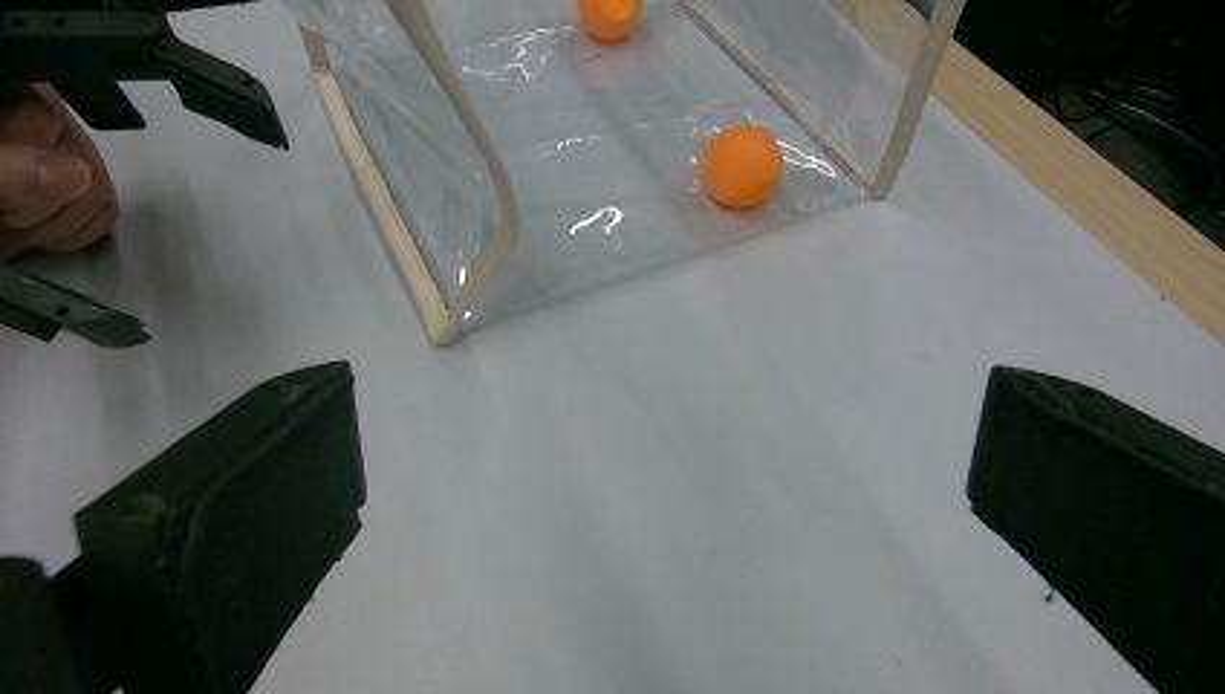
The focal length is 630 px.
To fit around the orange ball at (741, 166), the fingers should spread 3.8cm.
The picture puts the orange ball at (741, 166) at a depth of 30.2cm.
